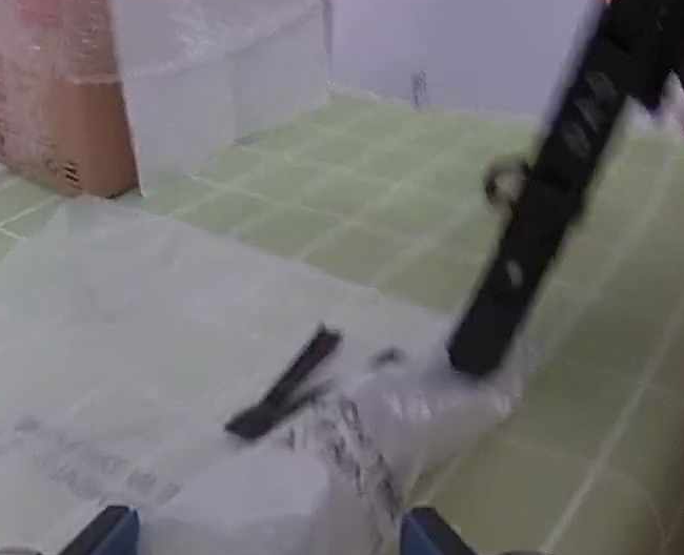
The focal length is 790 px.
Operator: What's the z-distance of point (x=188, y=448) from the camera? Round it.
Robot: That's 25 centimetres.
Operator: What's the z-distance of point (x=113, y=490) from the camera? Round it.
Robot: That's 23 centimetres.
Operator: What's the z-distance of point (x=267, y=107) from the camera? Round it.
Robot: That's 48 centimetres.
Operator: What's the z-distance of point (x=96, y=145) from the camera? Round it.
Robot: That's 40 centimetres.
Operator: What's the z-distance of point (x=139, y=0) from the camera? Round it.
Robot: That's 36 centimetres.
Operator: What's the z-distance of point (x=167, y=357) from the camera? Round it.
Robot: That's 29 centimetres.
